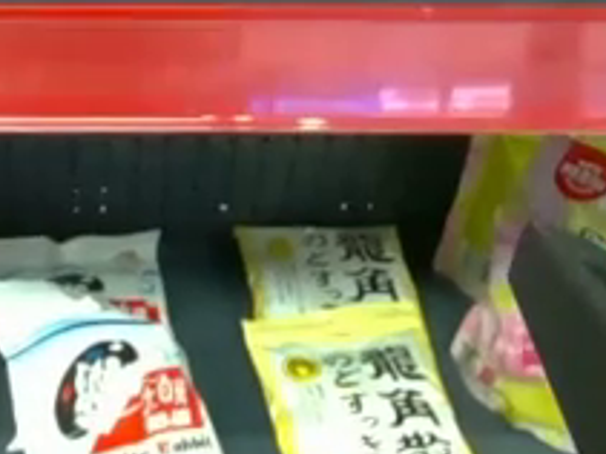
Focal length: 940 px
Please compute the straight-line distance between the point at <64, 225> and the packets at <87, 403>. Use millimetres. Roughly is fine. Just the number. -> 195
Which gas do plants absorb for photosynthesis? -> Carbon dioxide
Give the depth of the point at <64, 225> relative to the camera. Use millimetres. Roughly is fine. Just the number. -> 729
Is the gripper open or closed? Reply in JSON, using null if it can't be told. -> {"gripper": null}
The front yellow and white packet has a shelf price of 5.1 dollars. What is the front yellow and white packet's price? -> The front yellow and white packet's price is 5.1 dollars.
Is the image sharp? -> No, it is rather blurry and low in detail.
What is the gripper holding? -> Nothing can be seen being held by a gripper in this photo.
